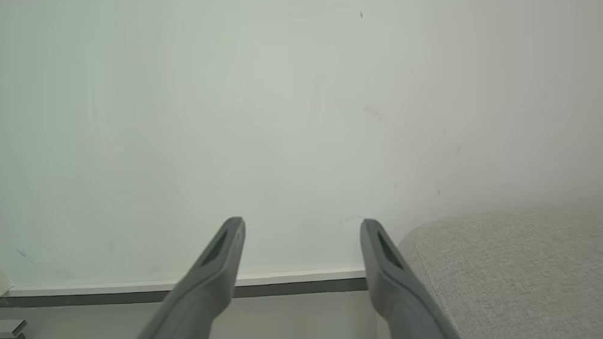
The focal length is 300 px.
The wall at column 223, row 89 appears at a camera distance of 54.9 cm.
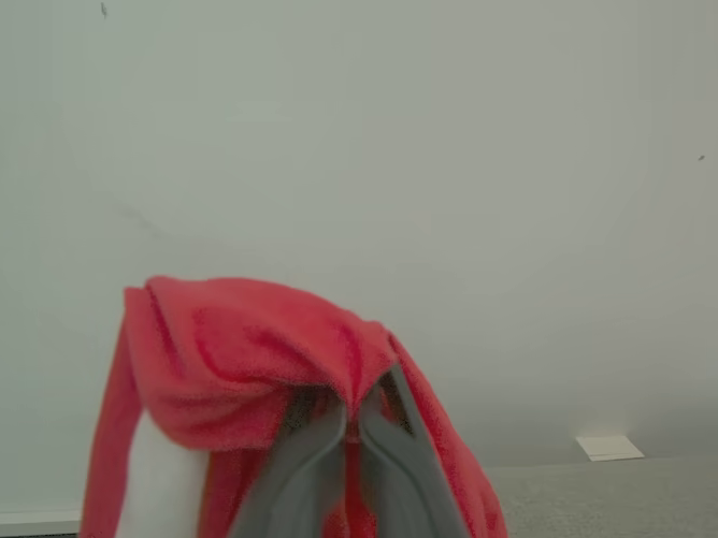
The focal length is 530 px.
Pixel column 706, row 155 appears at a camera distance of 46.9 cm.
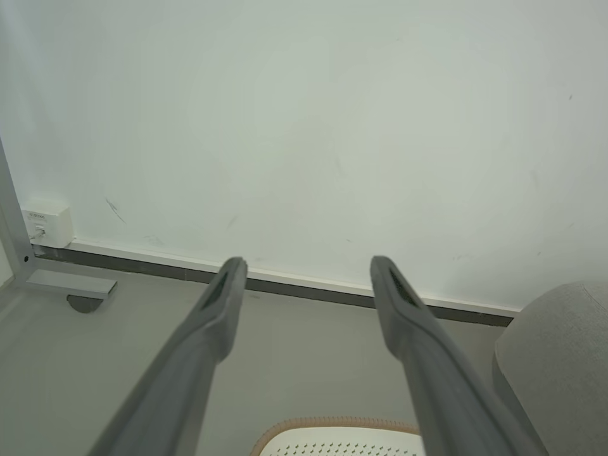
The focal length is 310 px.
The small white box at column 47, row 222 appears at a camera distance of 63.5 cm.
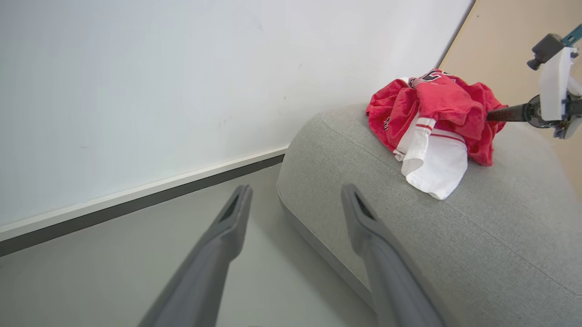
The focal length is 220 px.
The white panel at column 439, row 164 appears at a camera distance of 34.1 cm.
